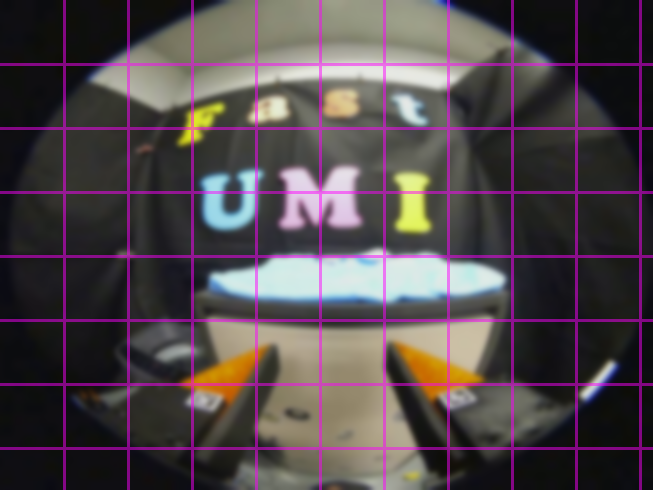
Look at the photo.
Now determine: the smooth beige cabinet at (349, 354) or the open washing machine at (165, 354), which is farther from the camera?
Farther: the open washing machine
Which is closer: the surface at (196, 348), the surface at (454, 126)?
The surface at (196, 348) is closest.
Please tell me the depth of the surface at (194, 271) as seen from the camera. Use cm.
56.8cm from the camera.
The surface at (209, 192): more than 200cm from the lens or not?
Nope.
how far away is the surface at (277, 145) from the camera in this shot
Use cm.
About 91.7cm.
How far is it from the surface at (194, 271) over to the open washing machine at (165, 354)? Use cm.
Around 32.5cm.
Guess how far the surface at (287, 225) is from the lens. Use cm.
That's 91.7cm.
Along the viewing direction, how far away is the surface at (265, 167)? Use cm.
Somewhere near 92.0cm.
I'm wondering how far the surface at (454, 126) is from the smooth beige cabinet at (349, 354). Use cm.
Best guess: 122.1cm.
